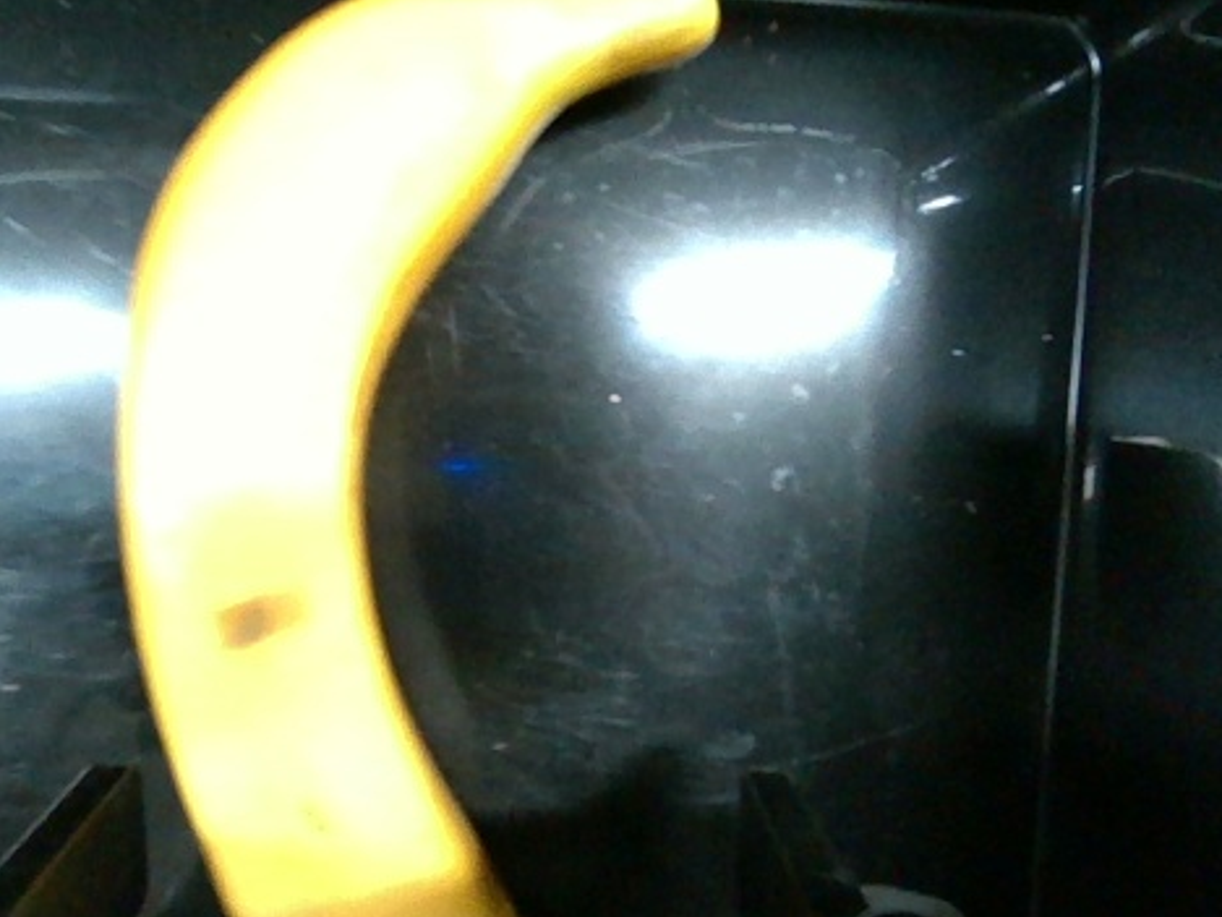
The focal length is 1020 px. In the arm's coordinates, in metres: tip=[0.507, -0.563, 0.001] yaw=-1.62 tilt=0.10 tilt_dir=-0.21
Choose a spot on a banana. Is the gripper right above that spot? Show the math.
Banana: at (317, 544)
Where the gripper would land: (440, 830)
Error right in the picture ≈ -0.013 m
Error up in the picture ≈ 0.049 m
Picture right, in the arm's axes = (cos(yaw), sin(yaw)) = (cos(-1.62), sin(-1.62)) = (-0.049, -0.999)
Picture up, in the arm's axes = (-sin(yaw), cos(yaw)) = (0.999, -0.049)
Move = error right × picture right + error up × picture up = -0.013 × (-0.049, -0.999) + 0.049 × (0.999, -0.049) = (0.050, 0.011) m
Target = tip + move = (0.507, -0.563) + (0.050, 0.011) = (0.557, -0.552) m
Distance to move = √(0.050² + 0.011²) = 0.051 m
Lined up (within 0.02 m)? 0.051 ≥ 0.02, so no
